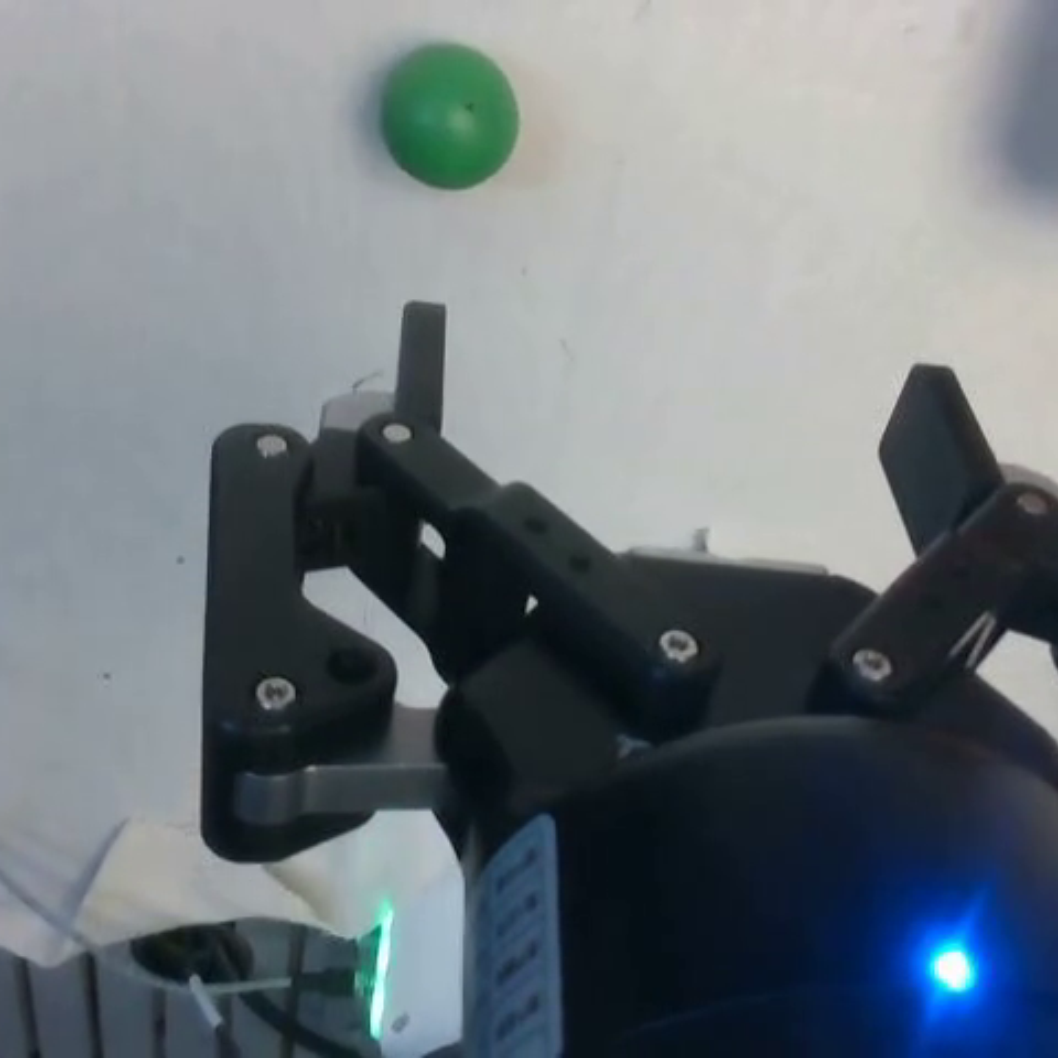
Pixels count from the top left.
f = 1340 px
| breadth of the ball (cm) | 4.3 |
